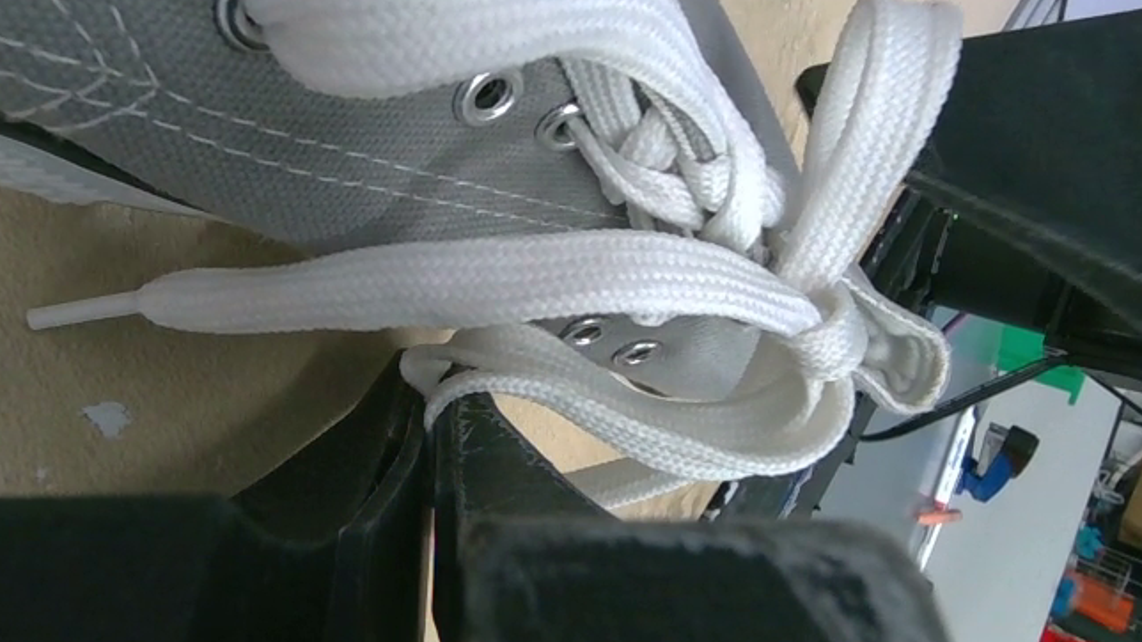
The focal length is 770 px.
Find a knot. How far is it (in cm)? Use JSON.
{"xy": [829, 348], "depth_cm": 10.1}
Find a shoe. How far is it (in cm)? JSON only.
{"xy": [337, 25], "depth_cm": 6.4}
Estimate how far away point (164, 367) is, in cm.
11.6
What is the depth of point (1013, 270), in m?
0.393
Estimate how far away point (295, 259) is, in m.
0.127
